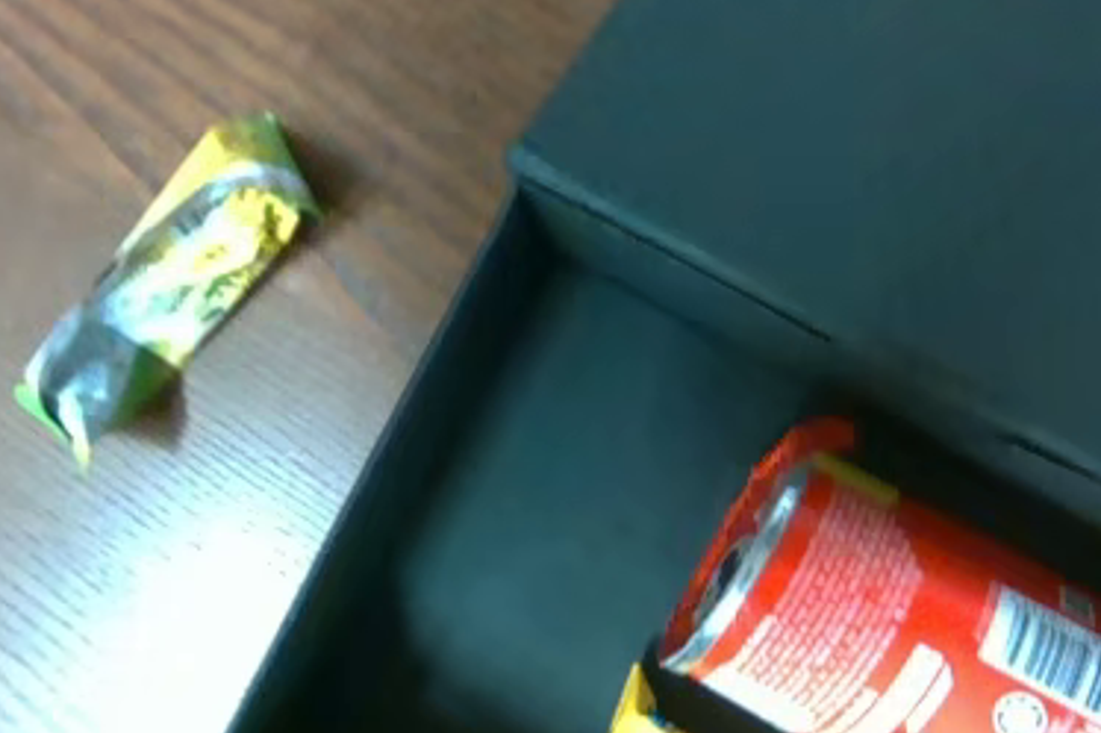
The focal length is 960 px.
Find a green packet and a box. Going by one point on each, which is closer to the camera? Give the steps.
Green packet: pixel (219, 225), depth ≈ 27.4 cm
Box: pixel (969, 192), depth ≈ 20.8 cm
Compare the depths: 20.8 < 27.4
Answer: box
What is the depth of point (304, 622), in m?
0.24
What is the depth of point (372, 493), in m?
0.23
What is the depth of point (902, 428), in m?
0.24
